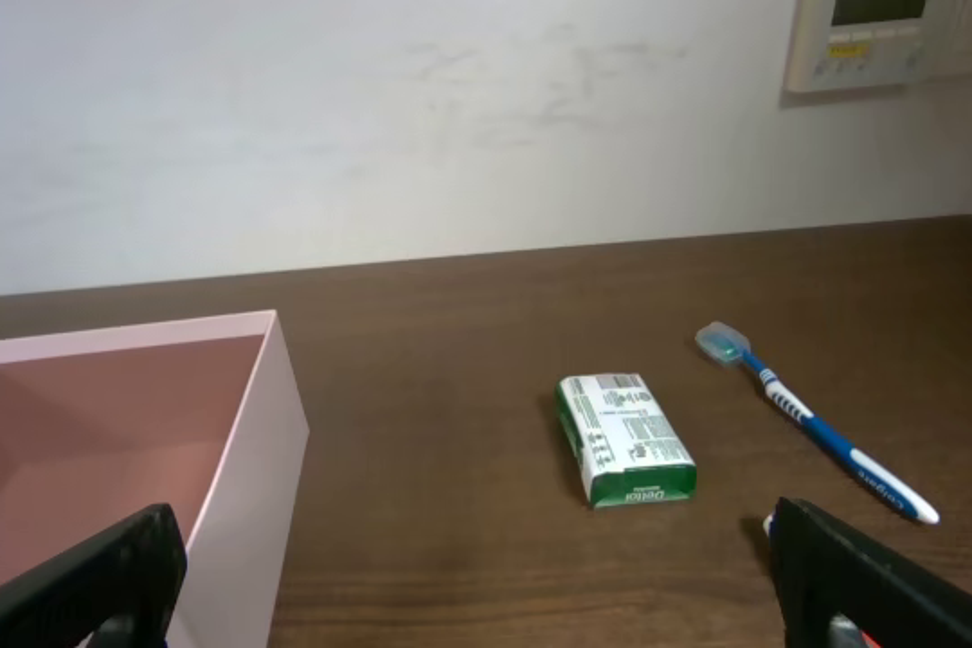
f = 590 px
The Euclidean distance from the gripper fingertips to the packet located at [623, 438] is 24.3 cm.
